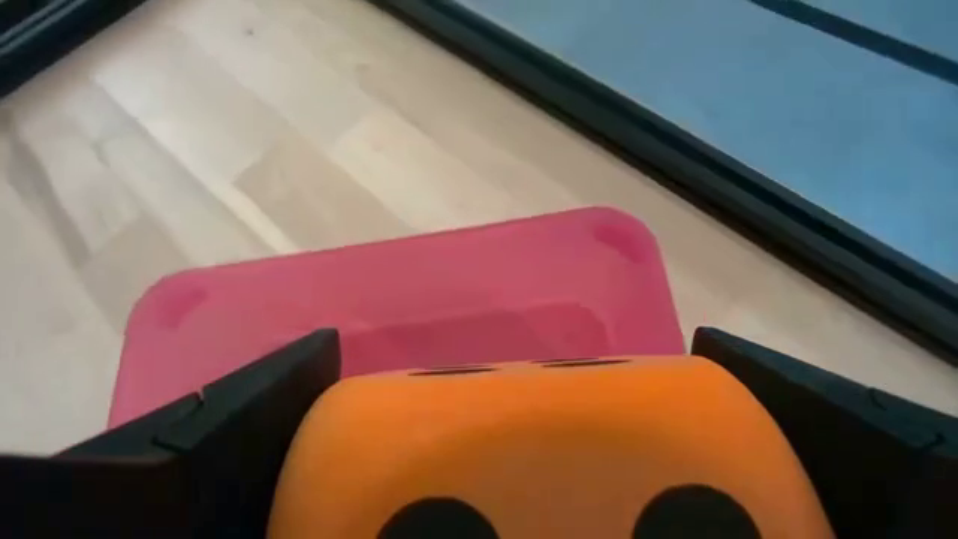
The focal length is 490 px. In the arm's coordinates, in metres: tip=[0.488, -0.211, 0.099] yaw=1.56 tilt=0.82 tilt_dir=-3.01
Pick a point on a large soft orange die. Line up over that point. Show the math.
Large soft orange die: at (523, 448)
Spot straight below the gripper: (540, 422)
Gap right in the image ≈ 0.002 m
Gap up in the image ≈ -0.024 m
Image right, in the arm's axes = (cos(yaw), sin(yaw)) = (cos(1.56), sin(1.56)) = (0.011, 1.000)
Image up, in the arm's axes = (-sin(yaw), cos(yaw)) = (-1.000, 0.011)
Move = gap right × image right + gap up × image up = 0.002 × (0.011, 1.000) + (-0.024) × (-1.000, 0.011) = (0.024, 0.002) m
Target = tip + move = (0.488, -0.211) + (0.024, 0.002) = (0.512, -0.209) m
Distance to move = √(0.024² + 0.002²) = 0.024 m
Lined up before the move (within 0.02 m)? 0.024 ≥ 0.02, so no
